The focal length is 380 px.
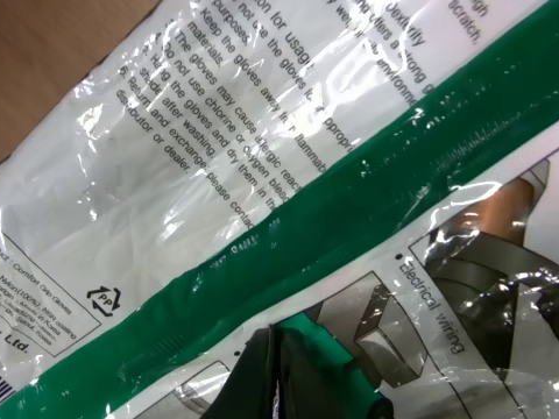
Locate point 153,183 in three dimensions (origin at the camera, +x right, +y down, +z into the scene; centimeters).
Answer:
(-3.3, -0.7, 9.9)

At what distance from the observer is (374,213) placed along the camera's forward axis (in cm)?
9.0

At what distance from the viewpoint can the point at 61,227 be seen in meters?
0.10

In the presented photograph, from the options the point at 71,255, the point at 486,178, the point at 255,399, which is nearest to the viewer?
the point at 255,399

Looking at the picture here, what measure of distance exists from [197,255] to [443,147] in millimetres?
66

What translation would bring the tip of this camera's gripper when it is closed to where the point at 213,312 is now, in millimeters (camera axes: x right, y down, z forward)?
(-17, -7, 8)

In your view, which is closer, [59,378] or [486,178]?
[486,178]

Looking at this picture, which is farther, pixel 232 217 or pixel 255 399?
pixel 232 217

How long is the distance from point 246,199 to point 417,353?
0.06m

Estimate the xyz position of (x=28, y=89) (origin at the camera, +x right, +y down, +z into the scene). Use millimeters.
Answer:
(-70, -33, 103)

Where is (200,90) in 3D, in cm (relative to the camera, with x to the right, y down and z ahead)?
(-1.9, -2.9, 9.1)

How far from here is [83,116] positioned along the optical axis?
98 millimetres

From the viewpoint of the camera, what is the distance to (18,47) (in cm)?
10.2

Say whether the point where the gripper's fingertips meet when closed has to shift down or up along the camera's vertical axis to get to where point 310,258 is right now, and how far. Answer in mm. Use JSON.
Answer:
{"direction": "up", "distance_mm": 22}

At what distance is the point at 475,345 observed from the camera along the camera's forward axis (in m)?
0.09

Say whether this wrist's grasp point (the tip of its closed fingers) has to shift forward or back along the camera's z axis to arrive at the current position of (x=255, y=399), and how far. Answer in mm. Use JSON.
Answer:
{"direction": "back", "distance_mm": 34}

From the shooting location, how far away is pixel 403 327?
94 mm

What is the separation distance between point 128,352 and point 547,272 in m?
0.11

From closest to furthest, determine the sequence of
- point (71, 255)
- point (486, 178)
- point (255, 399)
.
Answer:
point (255, 399) < point (486, 178) < point (71, 255)

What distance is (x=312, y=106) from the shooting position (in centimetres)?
8.9

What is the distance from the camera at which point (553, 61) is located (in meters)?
0.08

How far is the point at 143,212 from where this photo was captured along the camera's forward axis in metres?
0.10

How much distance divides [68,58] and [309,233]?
0.08 metres

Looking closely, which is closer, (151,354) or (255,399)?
(255,399)

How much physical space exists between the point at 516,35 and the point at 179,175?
0.08 m

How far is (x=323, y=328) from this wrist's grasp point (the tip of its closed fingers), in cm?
1.3

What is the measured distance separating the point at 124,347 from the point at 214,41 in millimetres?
87
